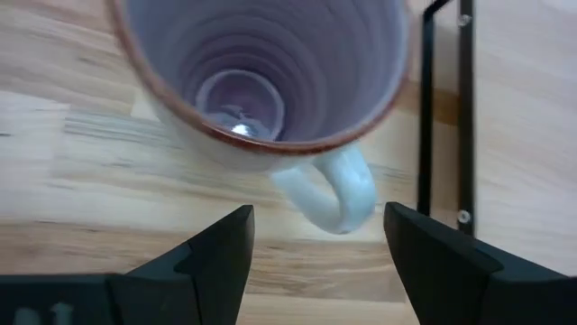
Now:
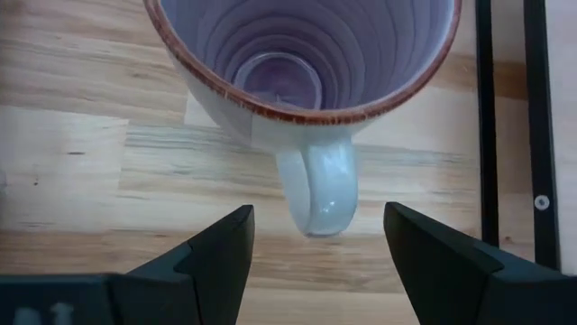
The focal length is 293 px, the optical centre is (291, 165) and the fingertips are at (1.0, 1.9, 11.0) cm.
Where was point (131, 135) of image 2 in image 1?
[69, 122]
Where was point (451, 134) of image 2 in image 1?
[393, 150]
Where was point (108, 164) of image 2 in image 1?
[39, 150]
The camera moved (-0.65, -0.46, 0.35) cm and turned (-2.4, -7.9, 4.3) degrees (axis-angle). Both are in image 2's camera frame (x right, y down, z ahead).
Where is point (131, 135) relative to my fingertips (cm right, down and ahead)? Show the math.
Same point in image 1: (69, 122)
Lens distortion: small
With the camera's turn undone = (69, 122) rotated by (2.4, 7.9, -4.3) degrees = (123, 128)
Shift in x = 123 - 131 = -8 px, too small to triangulate
Depth by eye ≈ 16.2 cm
Right of the camera = (x - centre x) · depth / focal length = (131 - 291) · 16.2 / 293 = -8.8 cm
Down from the camera = (y - centre y) · depth / focal length = (135 - 165) · 16.2 / 293 = -1.7 cm
Offset = (right, down, depth) - fingertips = (-8.8, -1.7, 16.2) - (1.0, 1.9, 11.0) = (-9.8, -3.6, 5.2) cm
Would the fingertips close on that exact spot? no
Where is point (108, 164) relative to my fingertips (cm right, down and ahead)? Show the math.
Same point in image 1: (39, 150)
Lens distortion: small
With the camera's turn undone = (39, 150) rotated by (2.4, 7.9, -4.3) degrees = (101, 155)
Shift in y = 155 - 164 = -9 px, too small to triangulate
Depth by eye ≈ 15.9 cm
Right of the camera = (x - centre x) · depth / focal length = (108 - 291) · 15.9 / 293 = -9.9 cm
Down from the camera = (y - centre y) · depth / focal length = (164 - 165) · 15.9 / 293 = -0.1 cm
Offset = (right, down, depth) - fingertips = (-9.9, -0.1, 15.9) - (1.0, 1.9, 11.0) = (-10.9, -2.0, 4.9) cm
Would the fingertips close on that exact spot? no
